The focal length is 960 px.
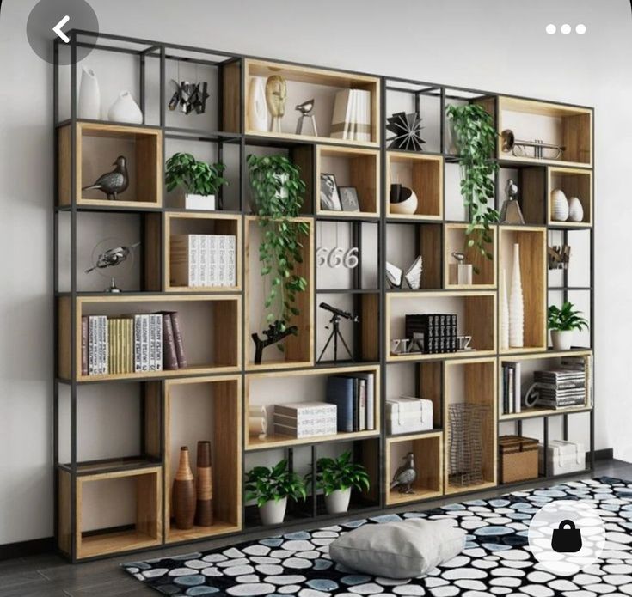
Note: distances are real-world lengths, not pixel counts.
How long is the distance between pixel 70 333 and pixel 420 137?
2450 mm

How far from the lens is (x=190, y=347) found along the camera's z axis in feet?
16.0

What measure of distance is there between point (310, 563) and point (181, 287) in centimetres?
141

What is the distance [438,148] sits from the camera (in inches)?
227

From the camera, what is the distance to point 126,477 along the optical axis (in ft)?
15.4

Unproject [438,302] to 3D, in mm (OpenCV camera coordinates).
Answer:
(743, 26, 5828)

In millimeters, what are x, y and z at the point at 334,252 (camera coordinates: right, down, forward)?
(98, -253, 5254)

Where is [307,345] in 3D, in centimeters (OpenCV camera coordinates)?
(-5, 25, 505)

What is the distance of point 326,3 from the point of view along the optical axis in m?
5.34

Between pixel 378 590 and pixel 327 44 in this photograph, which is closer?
pixel 378 590

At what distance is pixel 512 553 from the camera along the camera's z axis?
4.32 metres

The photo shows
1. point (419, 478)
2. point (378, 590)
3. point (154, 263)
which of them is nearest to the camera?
point (378, 590)

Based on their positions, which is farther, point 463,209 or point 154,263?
point 463,209

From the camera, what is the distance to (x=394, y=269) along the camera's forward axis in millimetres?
5371

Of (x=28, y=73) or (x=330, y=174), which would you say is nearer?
(x=28, y=73)

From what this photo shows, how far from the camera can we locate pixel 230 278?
4.74 m

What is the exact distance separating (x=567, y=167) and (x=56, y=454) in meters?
3.60

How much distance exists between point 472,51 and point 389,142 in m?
0.95

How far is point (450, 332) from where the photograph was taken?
218 inches

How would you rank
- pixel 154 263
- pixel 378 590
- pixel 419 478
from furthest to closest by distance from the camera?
1. pixel 419 478
2. pixel 154 263
3. pixel 378 590

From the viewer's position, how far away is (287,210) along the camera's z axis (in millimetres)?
4875

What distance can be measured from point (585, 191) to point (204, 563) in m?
3.56

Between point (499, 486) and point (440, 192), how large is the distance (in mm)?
1780
